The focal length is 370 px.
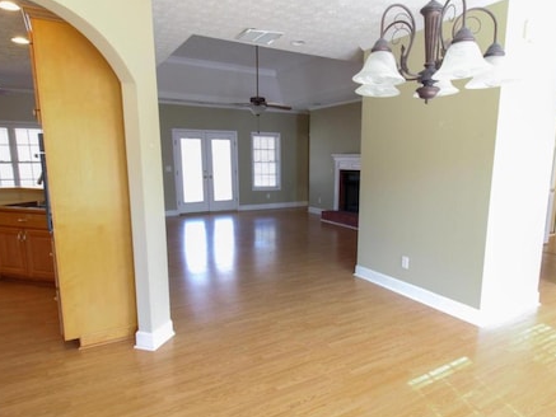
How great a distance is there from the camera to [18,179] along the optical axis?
7655 mm

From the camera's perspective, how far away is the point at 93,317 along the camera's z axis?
2853 mm

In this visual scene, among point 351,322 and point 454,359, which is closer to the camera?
point 454,359

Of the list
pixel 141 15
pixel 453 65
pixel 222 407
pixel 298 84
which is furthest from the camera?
pixel 298 84

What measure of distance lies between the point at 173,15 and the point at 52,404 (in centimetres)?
317

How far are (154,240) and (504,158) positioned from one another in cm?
287

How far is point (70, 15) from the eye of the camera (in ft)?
7.15

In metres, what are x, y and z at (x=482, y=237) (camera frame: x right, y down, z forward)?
(1.73, 0.25, 3.07)

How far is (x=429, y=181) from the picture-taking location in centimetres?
356

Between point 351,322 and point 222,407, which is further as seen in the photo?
point 351,322

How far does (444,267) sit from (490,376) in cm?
120

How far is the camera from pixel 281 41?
4.06 m

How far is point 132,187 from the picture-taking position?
9.04ft

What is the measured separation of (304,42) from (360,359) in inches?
128

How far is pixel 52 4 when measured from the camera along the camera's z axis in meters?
2.06

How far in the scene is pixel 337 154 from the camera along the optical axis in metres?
9.12

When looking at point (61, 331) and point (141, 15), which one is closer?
point (141, 15)

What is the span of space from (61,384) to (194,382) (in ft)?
2.78

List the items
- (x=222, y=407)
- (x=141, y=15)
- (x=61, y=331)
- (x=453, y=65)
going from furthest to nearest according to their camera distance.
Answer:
(x=61, y=331), (x=141, y=15), (x=222, y=407), (x=453, y=65)

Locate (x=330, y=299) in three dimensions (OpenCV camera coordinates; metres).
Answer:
(0.55, 0.96, 3.84)

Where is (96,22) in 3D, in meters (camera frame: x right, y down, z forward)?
(-1.06, -1.09, 2.28)

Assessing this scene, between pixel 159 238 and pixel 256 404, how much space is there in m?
1.42

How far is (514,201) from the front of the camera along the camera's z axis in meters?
3.16
